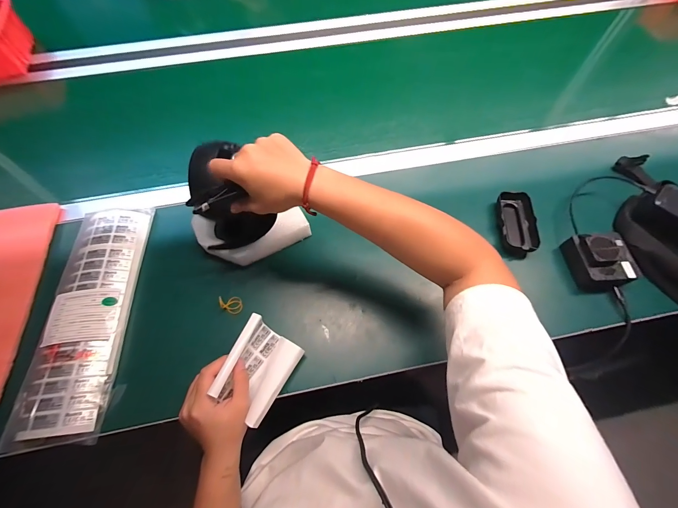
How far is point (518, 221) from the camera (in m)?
0.477
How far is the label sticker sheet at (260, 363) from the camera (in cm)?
37.6
